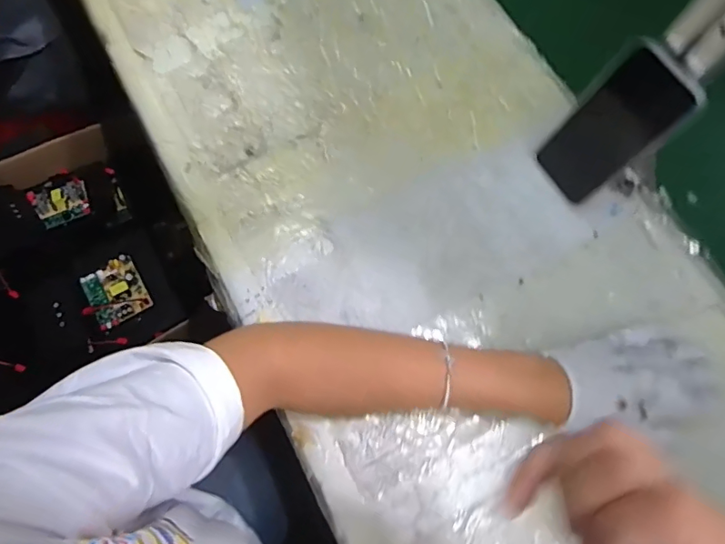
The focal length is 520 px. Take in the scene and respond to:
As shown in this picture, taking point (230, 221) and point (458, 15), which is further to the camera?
point (458, 15)

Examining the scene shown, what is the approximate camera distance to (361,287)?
0.489m

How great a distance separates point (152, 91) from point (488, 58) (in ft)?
1.194

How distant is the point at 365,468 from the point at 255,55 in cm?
44.2

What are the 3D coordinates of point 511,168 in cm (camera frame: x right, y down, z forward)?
(15.0, -10.5, 54.0)

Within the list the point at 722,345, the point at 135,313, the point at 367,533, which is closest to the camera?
the point at 367,533

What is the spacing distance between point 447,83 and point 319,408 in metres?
0.367

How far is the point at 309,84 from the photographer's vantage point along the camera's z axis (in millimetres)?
558

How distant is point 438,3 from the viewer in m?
0.598

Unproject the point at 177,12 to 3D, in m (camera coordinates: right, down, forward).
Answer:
(-0.212, -0.298, 0.577)

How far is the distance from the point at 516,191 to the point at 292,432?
31.8 cm

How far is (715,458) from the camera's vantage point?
44.5 cm

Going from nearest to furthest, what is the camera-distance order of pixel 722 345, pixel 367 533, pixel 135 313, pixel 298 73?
pixel 367 533
pixel 722 345
pixel 298 73
pixel 135 313

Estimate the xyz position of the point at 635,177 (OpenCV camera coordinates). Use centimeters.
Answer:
(27.2, -9.4, 54.4)

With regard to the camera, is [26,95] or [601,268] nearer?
[601,268]

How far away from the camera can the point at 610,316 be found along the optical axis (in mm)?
479

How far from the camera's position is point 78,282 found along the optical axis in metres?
0.824

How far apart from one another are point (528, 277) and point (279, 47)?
0.361 meters

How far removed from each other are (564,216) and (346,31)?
0.309 m

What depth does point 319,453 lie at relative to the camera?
43.8 cm

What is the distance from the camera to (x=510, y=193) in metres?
0.530

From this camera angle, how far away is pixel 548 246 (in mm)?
511

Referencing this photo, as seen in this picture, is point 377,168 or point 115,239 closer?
point 377,168
